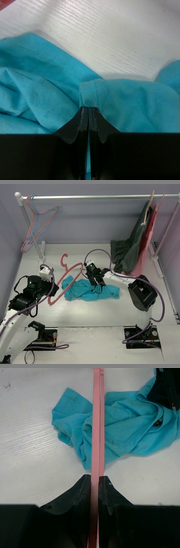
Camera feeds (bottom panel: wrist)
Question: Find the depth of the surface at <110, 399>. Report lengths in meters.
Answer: 0.358m

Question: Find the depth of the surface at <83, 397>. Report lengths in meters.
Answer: 0.357m

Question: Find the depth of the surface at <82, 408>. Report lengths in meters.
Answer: 0.353m

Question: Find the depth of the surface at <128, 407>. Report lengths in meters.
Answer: 0.329m

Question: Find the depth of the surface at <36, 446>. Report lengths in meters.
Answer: 0.333m

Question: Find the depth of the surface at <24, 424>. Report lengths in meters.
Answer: 0.336m

